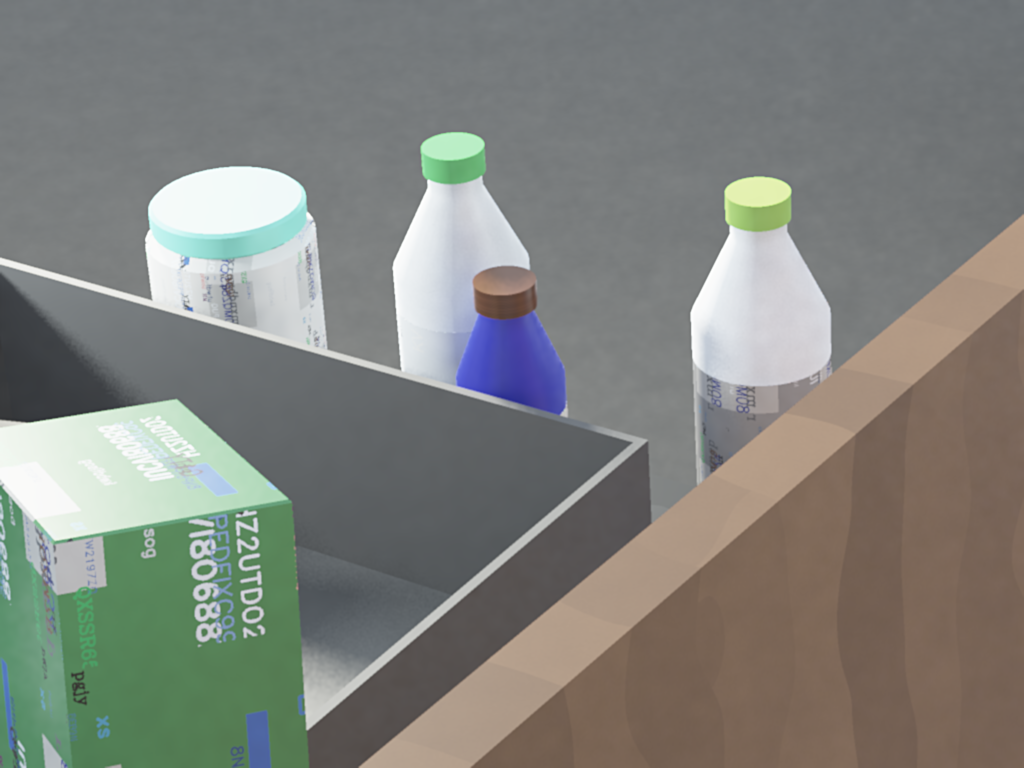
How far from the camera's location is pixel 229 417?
1.649 m

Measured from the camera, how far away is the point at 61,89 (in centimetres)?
420.4

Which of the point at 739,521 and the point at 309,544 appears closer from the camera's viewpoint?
the point at 739,521

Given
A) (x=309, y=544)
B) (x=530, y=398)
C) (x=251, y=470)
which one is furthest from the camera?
(x=309, y=544)

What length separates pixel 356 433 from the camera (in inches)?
63.08

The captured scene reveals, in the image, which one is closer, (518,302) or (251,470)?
(251,470)

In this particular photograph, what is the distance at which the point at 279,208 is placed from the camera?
169.5cm

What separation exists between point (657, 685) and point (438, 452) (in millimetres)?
837

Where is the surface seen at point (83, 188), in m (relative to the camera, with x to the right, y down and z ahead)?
(-0.511, -0.233, 3.946)

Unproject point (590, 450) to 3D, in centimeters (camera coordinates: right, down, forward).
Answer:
(3.6, 3.1, 151.9)

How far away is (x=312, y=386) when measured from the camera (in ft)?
5.266

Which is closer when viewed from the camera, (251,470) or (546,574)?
(251,470)

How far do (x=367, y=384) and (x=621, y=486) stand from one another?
0.156 metres

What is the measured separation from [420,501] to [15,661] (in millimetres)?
715

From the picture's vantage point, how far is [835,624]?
81.0 cm

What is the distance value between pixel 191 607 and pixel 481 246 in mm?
752

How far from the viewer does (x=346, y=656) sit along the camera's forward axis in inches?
61.94

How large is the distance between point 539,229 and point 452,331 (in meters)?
2.192

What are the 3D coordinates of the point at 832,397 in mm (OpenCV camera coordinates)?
(78, 3, 810)

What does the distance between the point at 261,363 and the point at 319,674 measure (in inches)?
6.33

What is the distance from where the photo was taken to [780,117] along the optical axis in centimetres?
400.6

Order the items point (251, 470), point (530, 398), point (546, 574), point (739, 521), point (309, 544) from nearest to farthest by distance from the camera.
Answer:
point (739, 521), point (251, 470), point (546, 574), point (530, 398), point (309, 544)

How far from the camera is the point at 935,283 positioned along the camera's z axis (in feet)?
11.847
